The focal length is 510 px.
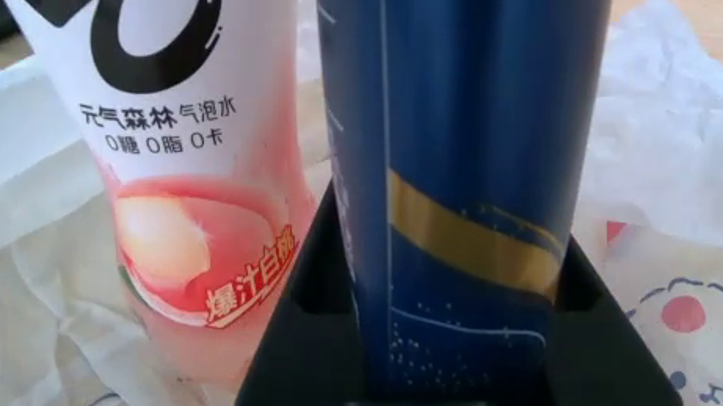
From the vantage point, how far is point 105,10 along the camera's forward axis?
80 mm

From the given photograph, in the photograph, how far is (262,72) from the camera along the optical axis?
0.096 meters

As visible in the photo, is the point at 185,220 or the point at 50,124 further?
the point at 50,124

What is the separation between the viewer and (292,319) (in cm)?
7.7

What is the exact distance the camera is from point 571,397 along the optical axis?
0.064 metres

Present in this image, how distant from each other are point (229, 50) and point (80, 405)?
131mm

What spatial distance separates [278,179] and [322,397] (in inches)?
2.25

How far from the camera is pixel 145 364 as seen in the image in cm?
17.2

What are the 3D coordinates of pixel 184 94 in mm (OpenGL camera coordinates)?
(-31, 19, -90)

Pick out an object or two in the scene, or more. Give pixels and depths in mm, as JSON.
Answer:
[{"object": "blue pack", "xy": [465, 132], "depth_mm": 49}, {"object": "pink peach drink bottle", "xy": [160, 132], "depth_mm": 94}]

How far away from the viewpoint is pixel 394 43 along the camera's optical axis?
47 millimetres

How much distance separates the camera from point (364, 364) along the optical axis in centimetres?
7.0

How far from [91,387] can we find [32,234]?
64 millimetres

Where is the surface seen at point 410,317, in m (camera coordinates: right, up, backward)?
(0.006, -0.014, -0.062)

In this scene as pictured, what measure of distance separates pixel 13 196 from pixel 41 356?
5.4 centimetres

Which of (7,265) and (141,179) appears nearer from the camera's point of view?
(141,179)

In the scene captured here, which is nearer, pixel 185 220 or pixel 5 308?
pixel 185 220

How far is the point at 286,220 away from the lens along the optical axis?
0.399 ft
